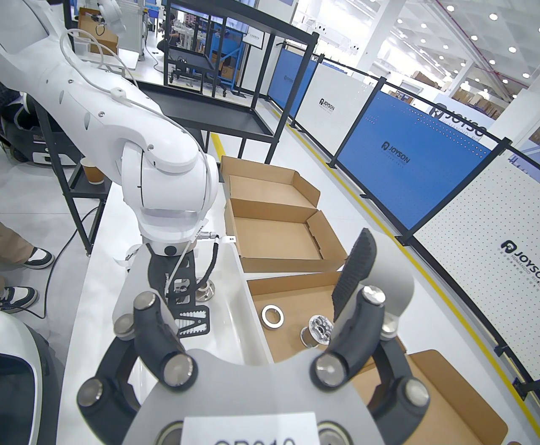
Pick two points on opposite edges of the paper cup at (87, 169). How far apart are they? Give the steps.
Physical size ≈ 9.0 cm
Edge pixels: (80, 161), (101, 183)
Size in pixels = sqrt((101 - 80)^2 + (183 - 161)^2) = 30 px
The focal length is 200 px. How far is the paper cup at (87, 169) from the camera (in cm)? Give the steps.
Distance from the camera = focal length * physical size / size in pixels = 200 * 9.0 / 30 = 60.0 cm
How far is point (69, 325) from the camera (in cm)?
73.4
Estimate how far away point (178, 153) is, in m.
0.21
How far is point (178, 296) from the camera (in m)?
0.26
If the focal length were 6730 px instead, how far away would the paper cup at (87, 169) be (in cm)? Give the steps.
Distance from the camera = focal length * physical size / size in pixels = 6730 * 9.0 / 30 = 2019.0 cm
